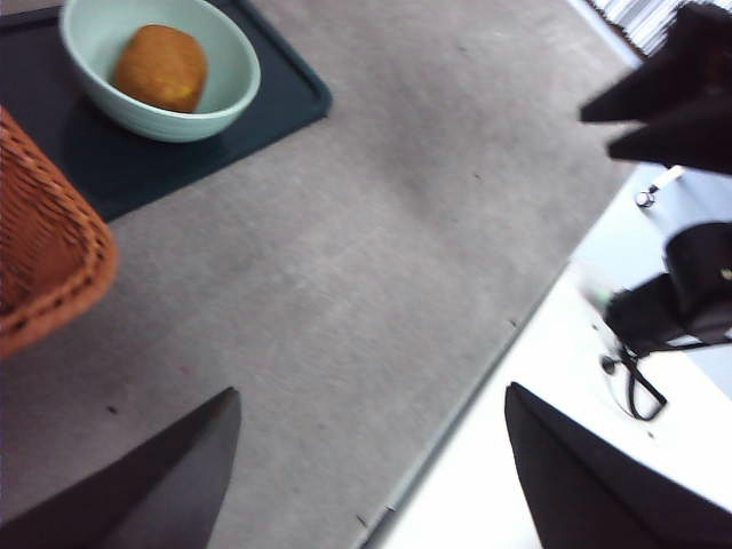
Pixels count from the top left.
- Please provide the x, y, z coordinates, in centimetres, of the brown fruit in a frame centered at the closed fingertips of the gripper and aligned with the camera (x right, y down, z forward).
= (-14.3, -16.7, 22.4)
